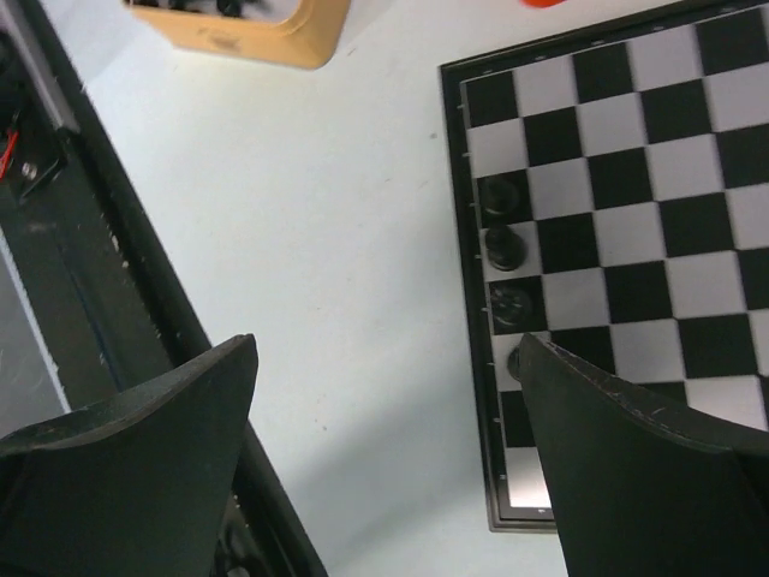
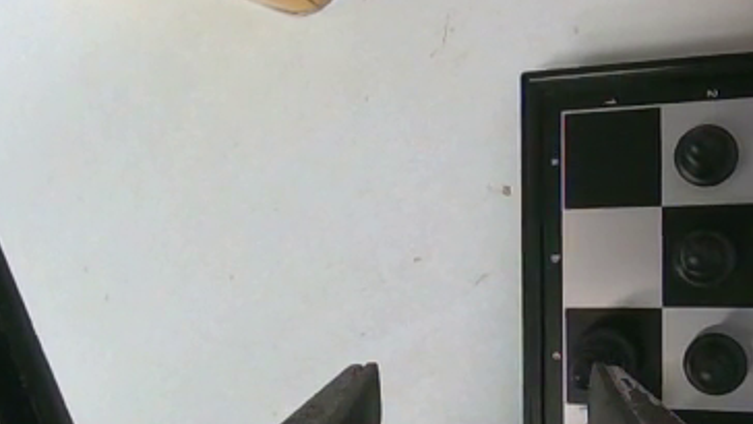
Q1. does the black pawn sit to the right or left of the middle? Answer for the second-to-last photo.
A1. right

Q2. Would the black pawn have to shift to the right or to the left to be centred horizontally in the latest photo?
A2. left

